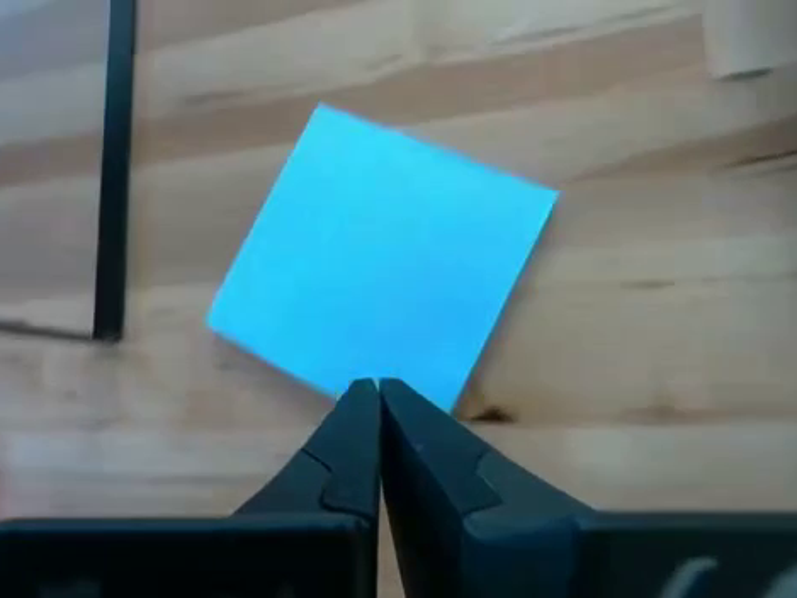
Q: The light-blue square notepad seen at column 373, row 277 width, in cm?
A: 7.7 cm
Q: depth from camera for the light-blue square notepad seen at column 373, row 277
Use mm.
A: 160 mm
